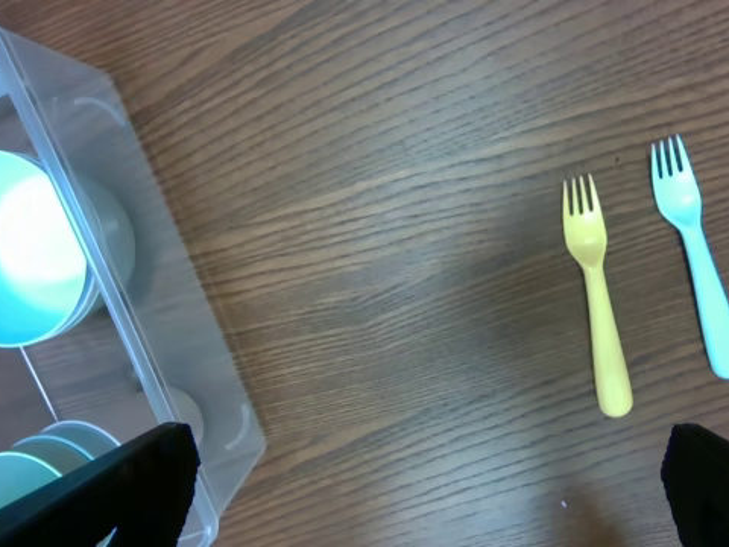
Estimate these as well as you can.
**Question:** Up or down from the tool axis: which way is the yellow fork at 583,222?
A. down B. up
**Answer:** A

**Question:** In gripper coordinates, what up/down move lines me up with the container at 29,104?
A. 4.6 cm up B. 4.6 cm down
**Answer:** A

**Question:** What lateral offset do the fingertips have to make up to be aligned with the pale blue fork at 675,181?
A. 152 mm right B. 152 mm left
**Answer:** A

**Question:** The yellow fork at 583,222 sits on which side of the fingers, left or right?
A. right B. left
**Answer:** A

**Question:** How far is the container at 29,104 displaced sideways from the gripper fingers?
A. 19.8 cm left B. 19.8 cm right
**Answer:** A

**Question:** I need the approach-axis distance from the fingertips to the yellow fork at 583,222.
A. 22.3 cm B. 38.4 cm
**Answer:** A

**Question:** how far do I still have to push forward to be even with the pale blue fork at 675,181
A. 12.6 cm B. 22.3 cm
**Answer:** B

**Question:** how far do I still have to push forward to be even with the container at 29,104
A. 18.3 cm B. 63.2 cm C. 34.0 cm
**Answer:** A

